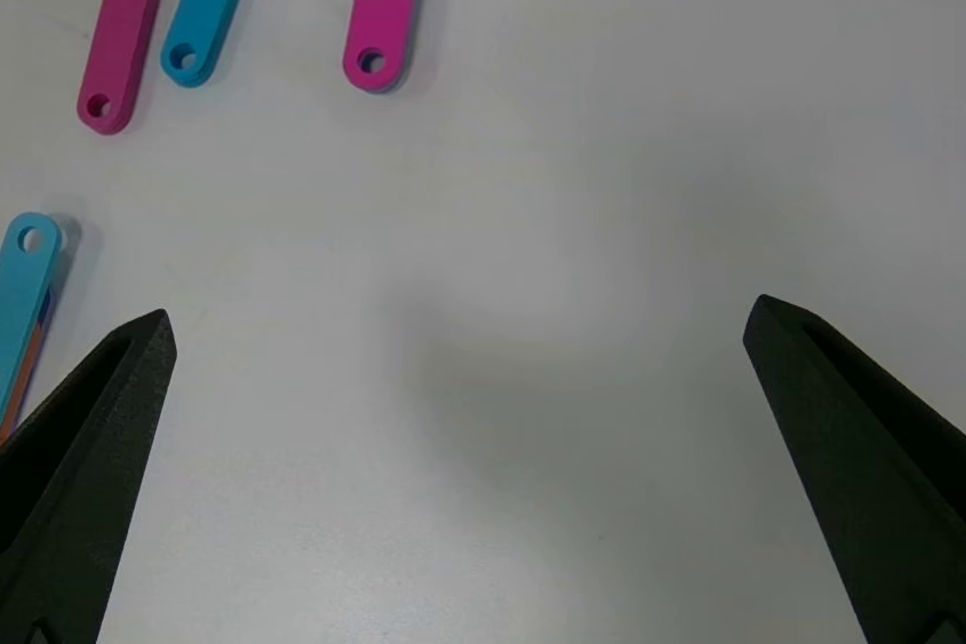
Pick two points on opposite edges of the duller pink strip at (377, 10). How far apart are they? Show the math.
Physical size ≈ 2.2 cm
Edge pixels: (352, 6), (414, 16)
Apparent size = √((414 − 352)² + (16 − 6)²) = 63 px
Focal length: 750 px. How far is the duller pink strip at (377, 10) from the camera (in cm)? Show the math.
Distance = focal length × physical size / apparent size = 750 × 2.2 / 63 = 26.2 cm
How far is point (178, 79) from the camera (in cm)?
26.4
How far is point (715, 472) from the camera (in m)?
0.227
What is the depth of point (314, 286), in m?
0.253
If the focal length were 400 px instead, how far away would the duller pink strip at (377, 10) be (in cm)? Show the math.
Distance = focal length × physical size / apparent size = 400 × 2.2 / 63 = 14.0 cm
